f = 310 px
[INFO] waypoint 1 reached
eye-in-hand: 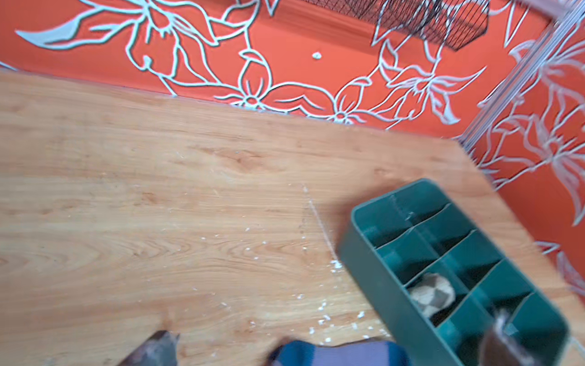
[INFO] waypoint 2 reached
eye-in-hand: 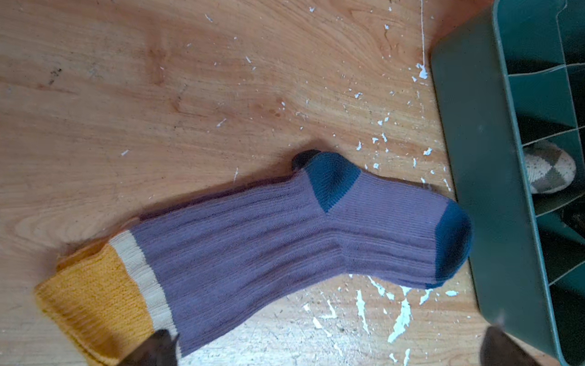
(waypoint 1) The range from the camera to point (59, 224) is 0.41 m.
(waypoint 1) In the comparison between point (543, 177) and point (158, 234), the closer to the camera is point (158, 234).
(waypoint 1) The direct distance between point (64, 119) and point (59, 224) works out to 0.19 m.
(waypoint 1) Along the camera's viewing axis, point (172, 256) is 0.42 m out.
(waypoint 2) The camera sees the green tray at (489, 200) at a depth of 0.27 m.
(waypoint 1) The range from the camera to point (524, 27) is 0.69 m.
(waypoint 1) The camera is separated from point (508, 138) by 0.83 m.
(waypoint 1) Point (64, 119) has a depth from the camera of 0.52 m.
